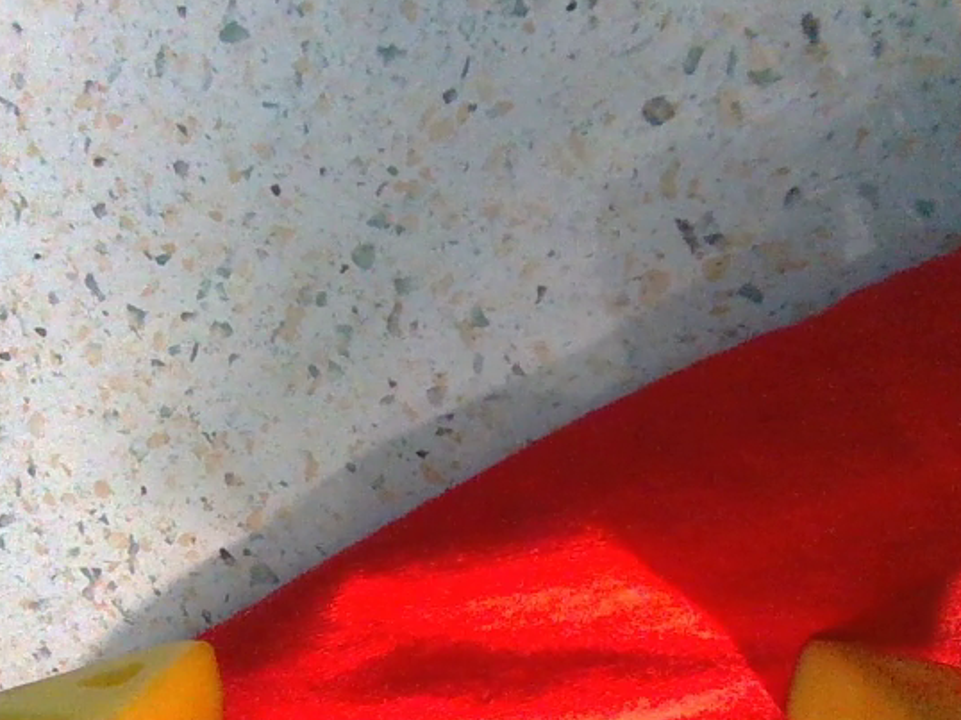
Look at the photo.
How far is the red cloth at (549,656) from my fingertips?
0.3 in
